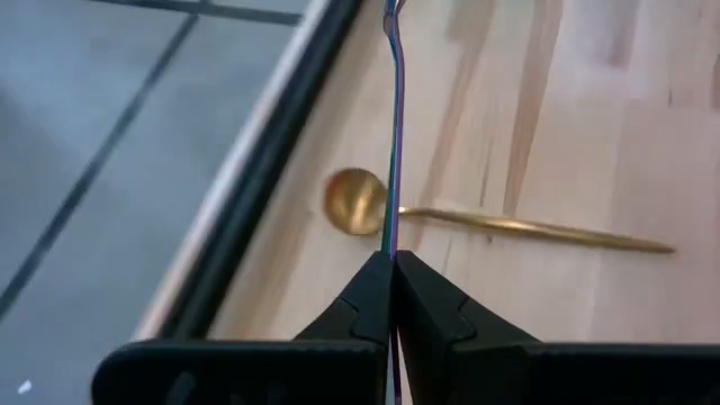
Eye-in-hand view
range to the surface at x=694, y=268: 16.8cm
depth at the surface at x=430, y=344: 6.9cm
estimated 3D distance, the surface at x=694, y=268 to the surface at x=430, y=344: 17.3cm
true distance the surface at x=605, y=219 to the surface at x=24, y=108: 240.6cm
